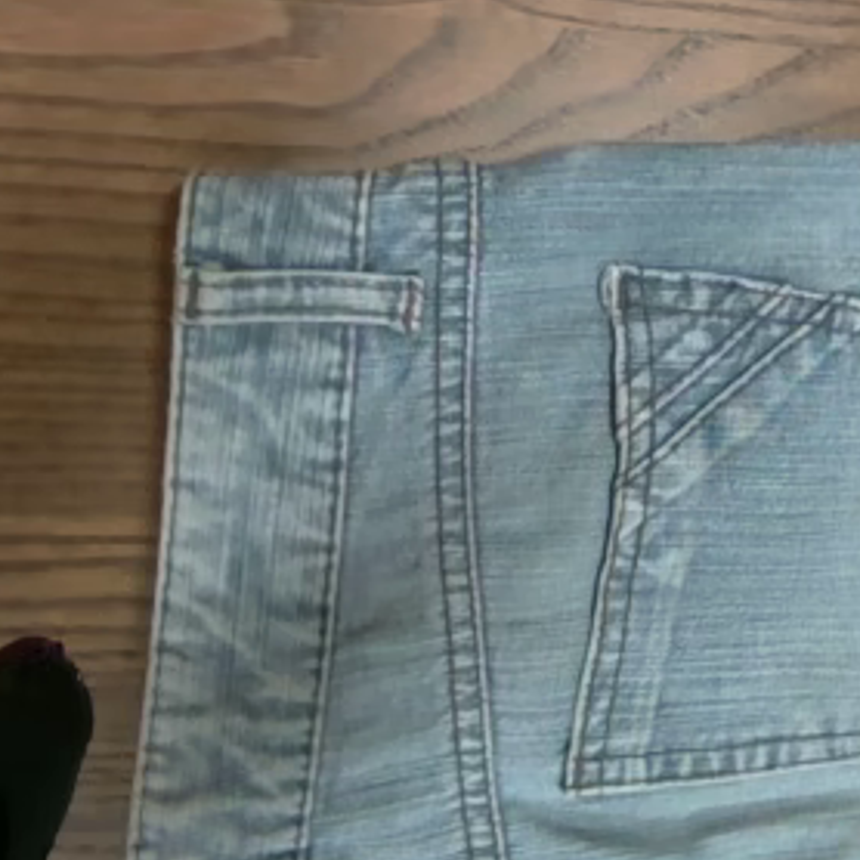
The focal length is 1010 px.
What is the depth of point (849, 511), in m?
0.269
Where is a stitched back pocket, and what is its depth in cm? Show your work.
Position in the image: (827, 533)
Edge pixels: (795, 766), (831, 294)
Apparent size = sqrt((831 - 795)^2 + (766 - 294)^2) = 473 px
Real size: about 12.7 cm
Distance from the camera = focal length * real size / apparent size = 1010 * 12.7 / 473 = 27.1 cm
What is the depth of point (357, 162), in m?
0.241
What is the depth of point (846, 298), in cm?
26.6
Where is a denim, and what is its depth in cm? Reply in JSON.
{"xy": [697, 443], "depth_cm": 26.0}
